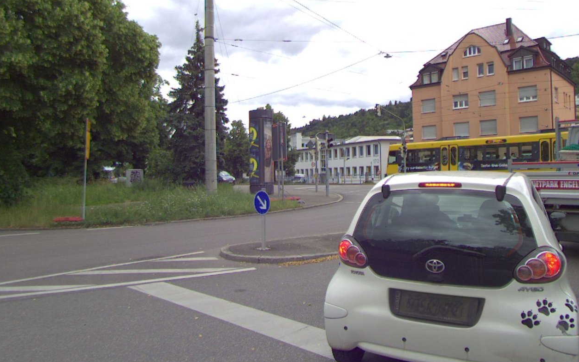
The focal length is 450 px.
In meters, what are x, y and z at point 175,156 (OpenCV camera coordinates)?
(-7.99, -1.66, 31.55)

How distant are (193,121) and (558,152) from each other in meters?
26.6

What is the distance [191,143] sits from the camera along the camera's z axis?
31.1 metres

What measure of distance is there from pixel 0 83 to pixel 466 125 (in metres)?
49.0

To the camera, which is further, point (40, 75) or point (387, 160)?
point (387, 160)

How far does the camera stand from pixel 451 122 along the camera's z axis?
178 feet

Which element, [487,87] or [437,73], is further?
[437,73]

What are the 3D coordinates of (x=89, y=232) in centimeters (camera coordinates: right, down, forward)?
(-512, 125, 1158)

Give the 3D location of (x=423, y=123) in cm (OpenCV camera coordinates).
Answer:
(1671, -695, 5685)

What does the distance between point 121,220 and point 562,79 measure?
5636 cm

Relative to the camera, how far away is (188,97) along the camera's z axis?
3143 cm

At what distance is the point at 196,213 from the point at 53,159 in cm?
2341

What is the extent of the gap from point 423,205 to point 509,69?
175ft

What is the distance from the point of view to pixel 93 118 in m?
18.6

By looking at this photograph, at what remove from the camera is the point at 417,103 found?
187ft

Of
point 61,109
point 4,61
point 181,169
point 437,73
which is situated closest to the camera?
point 4,61

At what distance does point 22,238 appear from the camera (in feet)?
34.2

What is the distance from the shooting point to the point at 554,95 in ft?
168

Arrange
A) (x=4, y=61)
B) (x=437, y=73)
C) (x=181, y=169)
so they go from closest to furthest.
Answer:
(x=4, y=61) → (x=181, y=169) → (x=437, y=73)

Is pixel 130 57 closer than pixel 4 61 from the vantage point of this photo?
No

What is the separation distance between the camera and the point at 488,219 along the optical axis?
3.01 metres

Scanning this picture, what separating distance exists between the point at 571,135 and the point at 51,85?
602 inches

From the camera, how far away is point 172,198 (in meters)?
18.9
